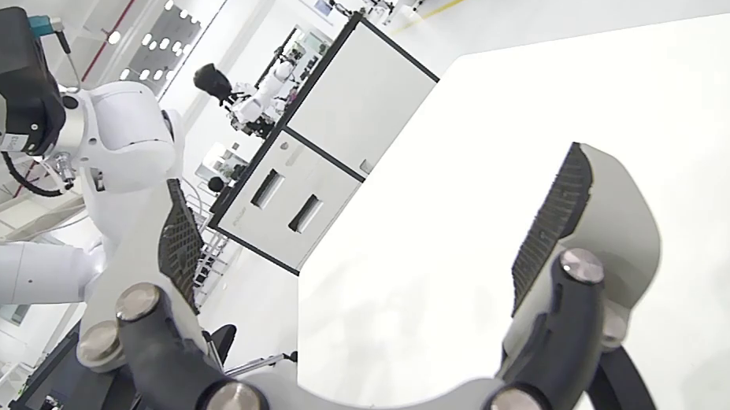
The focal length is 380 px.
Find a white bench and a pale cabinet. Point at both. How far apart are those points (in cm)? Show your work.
White bench: at (721, 112), depth ≈ 24.5 cm
Pale cabinet: at (376, 79), depth ≈ 102.5 cm
Offset across the image ≈ 31.4 cm
Depth offset = 102.5 - 24.5 = 78.0 cm
Distance = √(offset across the image² + depth offset²) = √(31.4² + 78.0²) = 84.1 cm
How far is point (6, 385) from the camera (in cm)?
453.4
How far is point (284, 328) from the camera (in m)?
2.792
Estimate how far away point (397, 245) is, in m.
0.535
